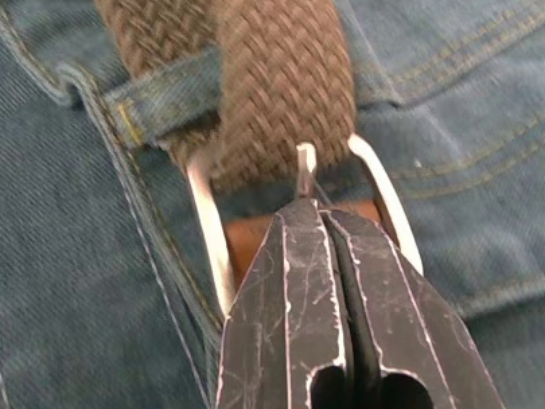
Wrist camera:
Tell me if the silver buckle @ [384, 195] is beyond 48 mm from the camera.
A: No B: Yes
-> B
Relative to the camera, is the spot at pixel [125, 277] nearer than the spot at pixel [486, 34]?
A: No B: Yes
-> B
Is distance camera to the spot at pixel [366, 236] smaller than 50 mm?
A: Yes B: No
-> B
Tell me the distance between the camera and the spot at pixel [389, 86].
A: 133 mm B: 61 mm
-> A
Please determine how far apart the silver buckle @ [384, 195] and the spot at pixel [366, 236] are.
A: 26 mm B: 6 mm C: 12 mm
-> A
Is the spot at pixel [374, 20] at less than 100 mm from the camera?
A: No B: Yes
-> A
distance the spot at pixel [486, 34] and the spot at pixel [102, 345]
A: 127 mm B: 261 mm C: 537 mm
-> A
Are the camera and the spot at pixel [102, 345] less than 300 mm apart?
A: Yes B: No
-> A
